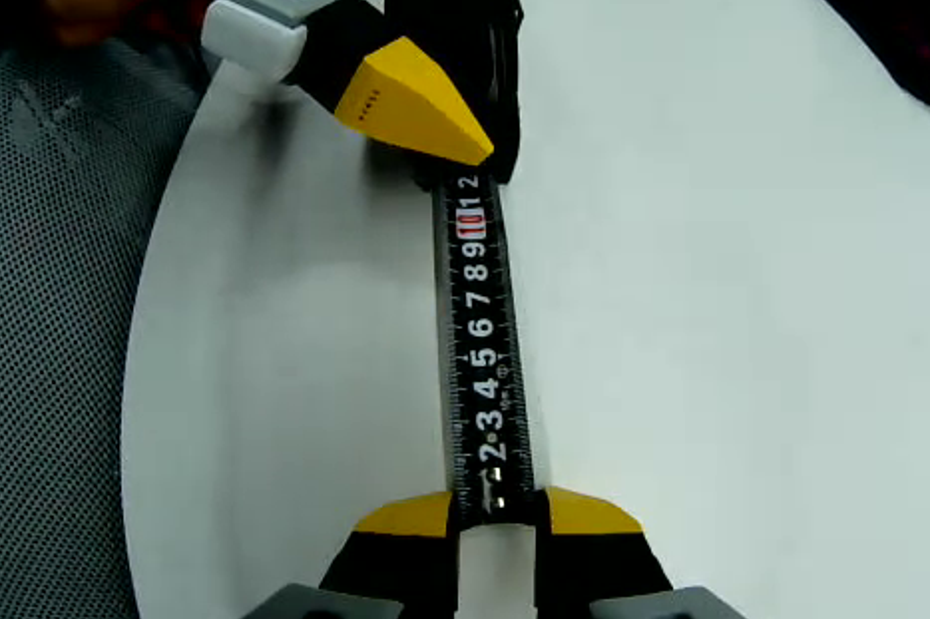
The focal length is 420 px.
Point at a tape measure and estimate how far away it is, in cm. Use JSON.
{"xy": [490, 460], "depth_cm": 10.8}
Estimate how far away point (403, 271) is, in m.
0.16
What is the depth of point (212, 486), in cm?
12.6
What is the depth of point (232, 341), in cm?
15.1
